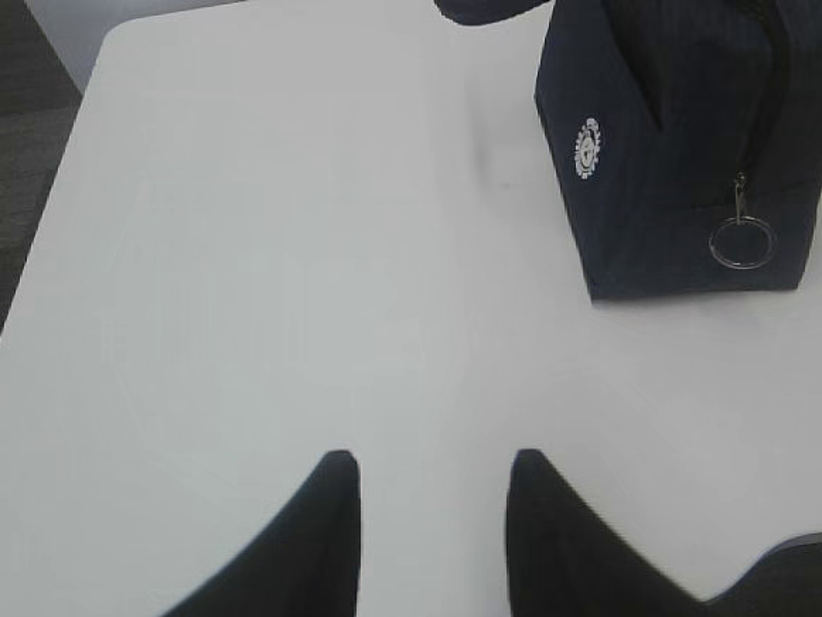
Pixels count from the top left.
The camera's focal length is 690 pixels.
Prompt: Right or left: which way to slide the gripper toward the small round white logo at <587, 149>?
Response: right

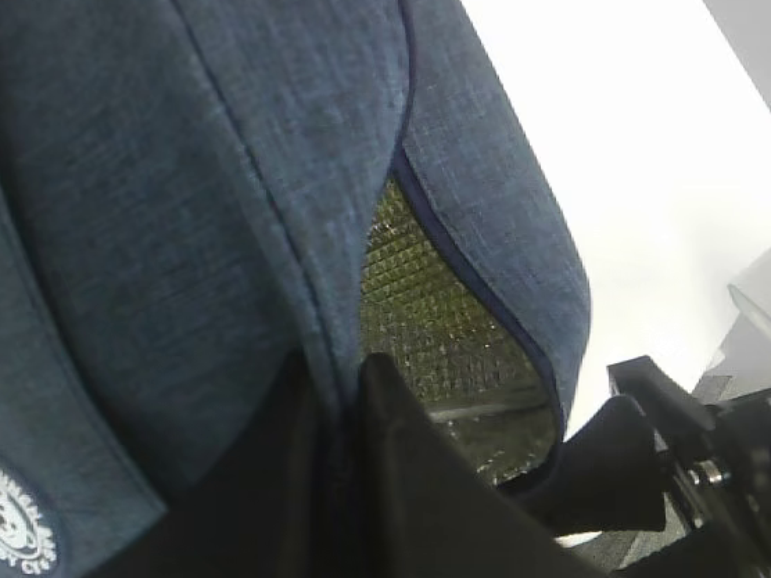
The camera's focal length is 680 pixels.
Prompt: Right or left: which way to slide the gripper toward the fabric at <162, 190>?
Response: left

